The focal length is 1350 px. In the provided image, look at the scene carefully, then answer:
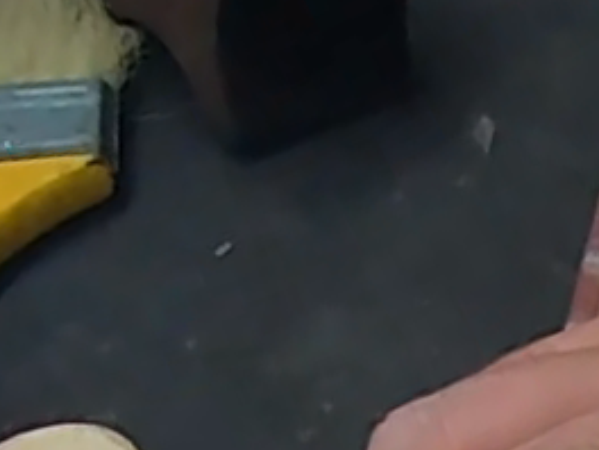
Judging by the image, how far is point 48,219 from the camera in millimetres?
348

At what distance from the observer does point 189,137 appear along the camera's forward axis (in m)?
0.377

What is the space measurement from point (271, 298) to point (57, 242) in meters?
0.060

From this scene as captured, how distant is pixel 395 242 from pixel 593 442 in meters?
0.176

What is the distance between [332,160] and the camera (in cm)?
37.7

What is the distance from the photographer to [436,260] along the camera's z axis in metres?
0.342

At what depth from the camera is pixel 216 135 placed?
14.85 inches

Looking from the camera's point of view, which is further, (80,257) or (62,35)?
(62,35)

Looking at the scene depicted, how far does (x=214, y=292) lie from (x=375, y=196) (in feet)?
0.181

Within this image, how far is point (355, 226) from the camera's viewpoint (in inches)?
14.03

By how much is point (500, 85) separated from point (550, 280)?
0.087 m

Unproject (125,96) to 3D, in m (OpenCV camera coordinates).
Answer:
(-0.049, -0.037, 0.383)

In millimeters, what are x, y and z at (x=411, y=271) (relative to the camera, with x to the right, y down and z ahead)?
(28, 12, 340)

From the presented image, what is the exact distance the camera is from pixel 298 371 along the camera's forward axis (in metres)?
0.316

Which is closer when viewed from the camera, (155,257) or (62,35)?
(155,257)

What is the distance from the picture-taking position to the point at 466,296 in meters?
0.331

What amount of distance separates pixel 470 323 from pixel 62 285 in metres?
0.102

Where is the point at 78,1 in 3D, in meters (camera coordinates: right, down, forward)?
(-0.067, -0.068, 0.405)

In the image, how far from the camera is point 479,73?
401 mm

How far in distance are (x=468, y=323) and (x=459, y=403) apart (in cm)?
13.0
